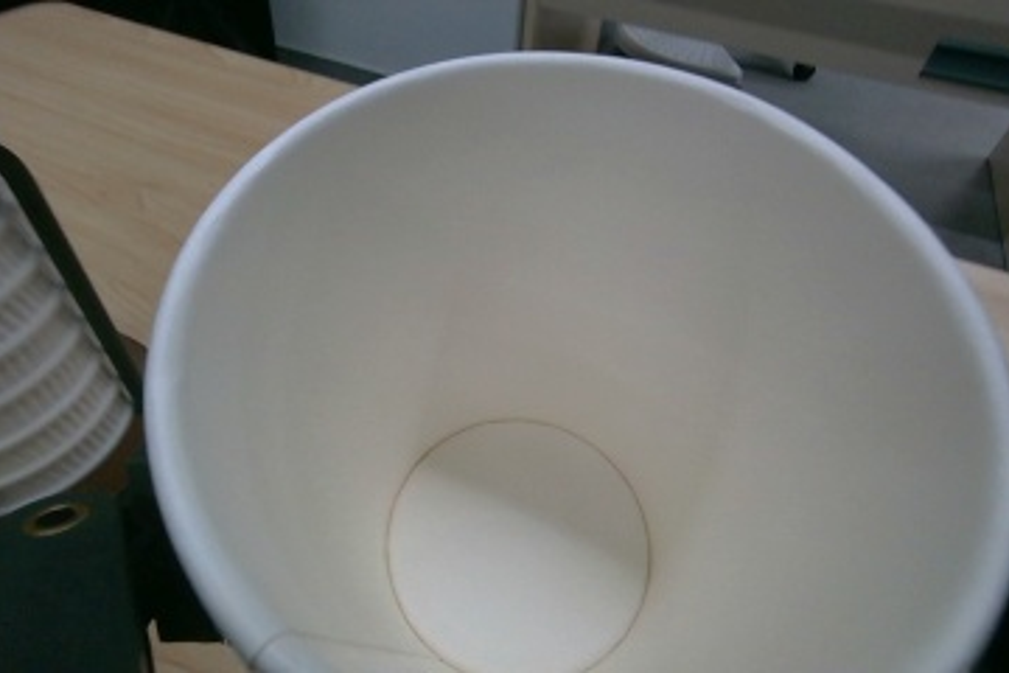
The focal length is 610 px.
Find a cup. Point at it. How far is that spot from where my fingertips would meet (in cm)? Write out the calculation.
Where the fingertips would meet: pixel (523, 371), depth ≈ 11.2 cm
Cup: pixel (584, 379), depth ≈ 13.1 cm
Forward = object depth − fingertip depth = 13.1 − 11.2 = 1.9 cm
Right of the fingertips ≈ 1.5 cm
Down from the fingertips ≈ 0.3 cm
Straight-line distance = √(forward² + right² + down²) = √(1.9² + 1.5² + 0.3²) = 2.4 cm
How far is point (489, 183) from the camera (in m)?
0.100
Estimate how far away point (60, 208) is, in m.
0.330
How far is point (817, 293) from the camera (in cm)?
8.4
